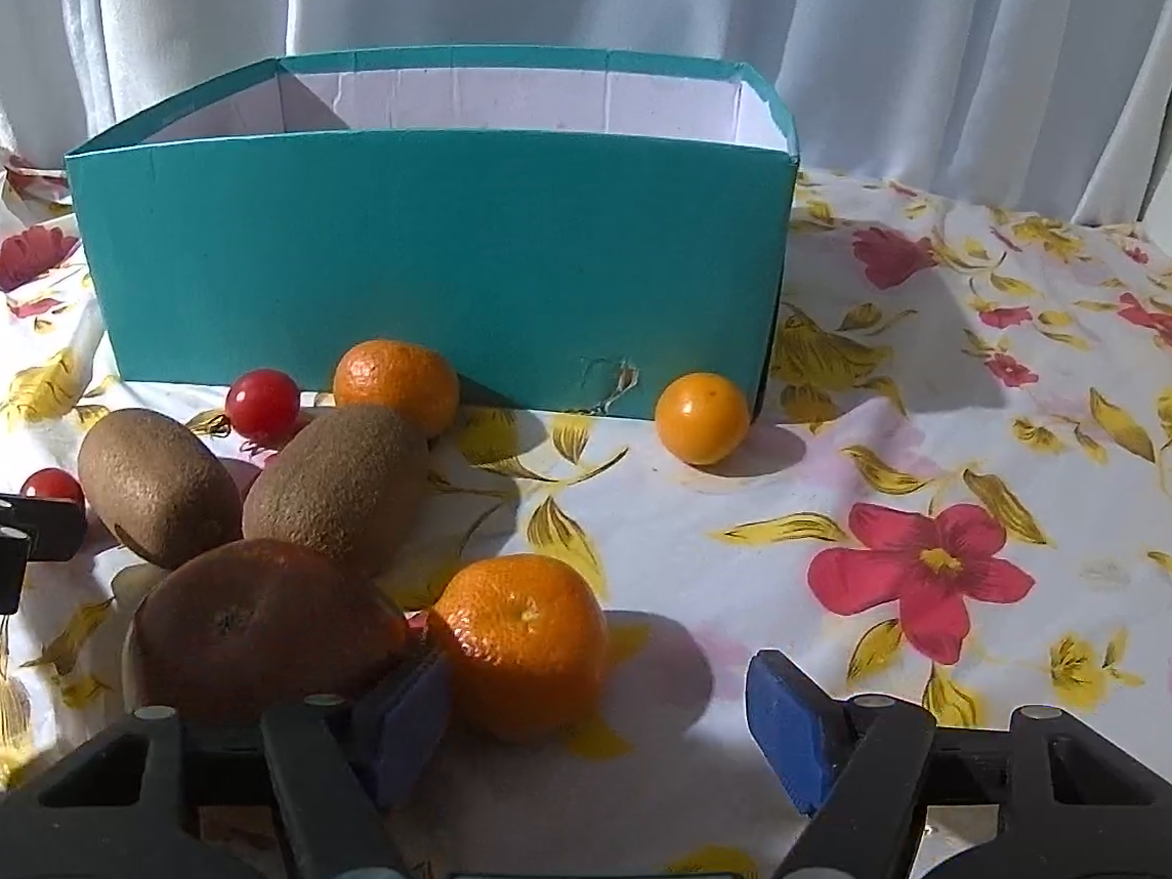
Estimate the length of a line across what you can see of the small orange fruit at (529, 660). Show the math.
Actual size ≈ 4.3 cm
Edges: (493, 559), (554, 731)
Apparent size = √((554 − 493)² + (731 − 559)²) = 182 px
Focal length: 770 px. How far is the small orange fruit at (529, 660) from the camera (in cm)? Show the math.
Depth = focal length × actual size / apparent size = 770 × 4.3 / 182 = 18.2 cm
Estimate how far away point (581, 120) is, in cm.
40.4
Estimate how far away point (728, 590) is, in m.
0.224
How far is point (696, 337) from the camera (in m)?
0.264
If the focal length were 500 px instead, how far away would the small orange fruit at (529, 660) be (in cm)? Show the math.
Depth = focal length × actual size / apparent size = 500 × 4.3 / 182 = 11.8 cm
